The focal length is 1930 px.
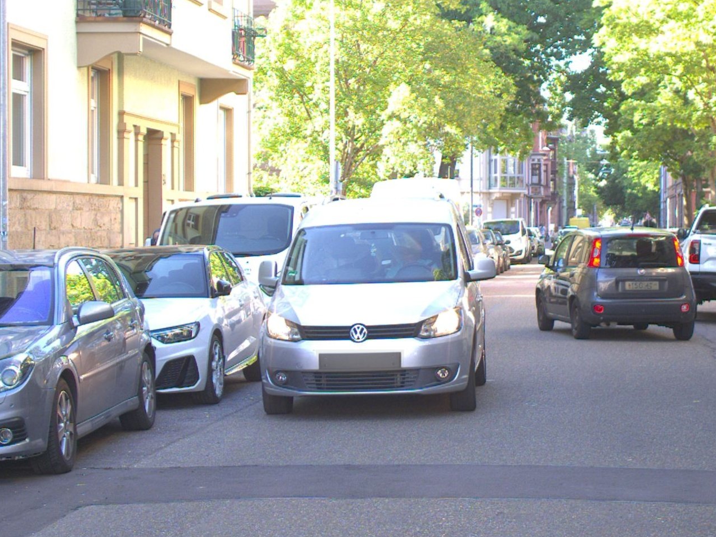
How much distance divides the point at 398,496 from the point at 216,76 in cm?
2733

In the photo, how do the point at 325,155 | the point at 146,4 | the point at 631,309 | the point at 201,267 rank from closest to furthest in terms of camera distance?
the point at 201,267, the point at 631,309, the point at 146,4, the point at 325,155

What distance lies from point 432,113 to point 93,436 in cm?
4543

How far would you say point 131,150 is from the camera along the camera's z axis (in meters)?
31.3

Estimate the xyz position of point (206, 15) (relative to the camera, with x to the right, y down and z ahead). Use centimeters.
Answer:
(-253, -418, 3208)

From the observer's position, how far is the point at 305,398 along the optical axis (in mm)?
16069

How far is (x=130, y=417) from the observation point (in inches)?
538

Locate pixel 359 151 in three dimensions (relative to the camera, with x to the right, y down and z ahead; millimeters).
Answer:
(47, -3774, 62592)

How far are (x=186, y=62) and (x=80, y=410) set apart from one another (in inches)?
882

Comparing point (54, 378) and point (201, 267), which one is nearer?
point (54, 378)

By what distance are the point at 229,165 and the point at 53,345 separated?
27054 mm

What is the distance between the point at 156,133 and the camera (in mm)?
32533

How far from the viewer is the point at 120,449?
13791 mm

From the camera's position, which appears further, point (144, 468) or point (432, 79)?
point (432, 79)

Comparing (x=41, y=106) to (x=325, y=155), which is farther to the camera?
(x=325, y=155)

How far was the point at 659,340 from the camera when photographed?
25670mm

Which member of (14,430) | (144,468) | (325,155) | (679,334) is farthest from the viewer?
(325,155)

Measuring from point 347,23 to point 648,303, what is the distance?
118ft

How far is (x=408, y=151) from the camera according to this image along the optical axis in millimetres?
58114

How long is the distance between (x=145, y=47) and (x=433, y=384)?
48.4 feet

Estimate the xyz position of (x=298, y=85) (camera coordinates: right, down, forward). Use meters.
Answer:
(-1.90, -5.75, 60.84)

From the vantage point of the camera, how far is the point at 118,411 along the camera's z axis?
43.8ft

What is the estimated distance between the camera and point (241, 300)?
17949mm
